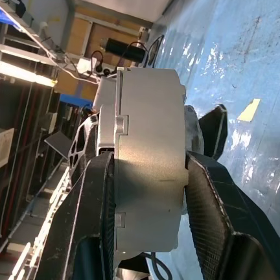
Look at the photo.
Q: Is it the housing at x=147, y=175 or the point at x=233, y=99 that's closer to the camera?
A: housing at x=147, y=175
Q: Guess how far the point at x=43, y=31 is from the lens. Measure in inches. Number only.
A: 31.9
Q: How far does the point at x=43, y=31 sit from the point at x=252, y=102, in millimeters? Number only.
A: 760
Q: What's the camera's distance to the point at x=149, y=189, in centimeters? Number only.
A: 9.1
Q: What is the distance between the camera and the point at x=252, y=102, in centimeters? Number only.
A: 27.0
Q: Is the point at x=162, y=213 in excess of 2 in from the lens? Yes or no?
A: Yes.
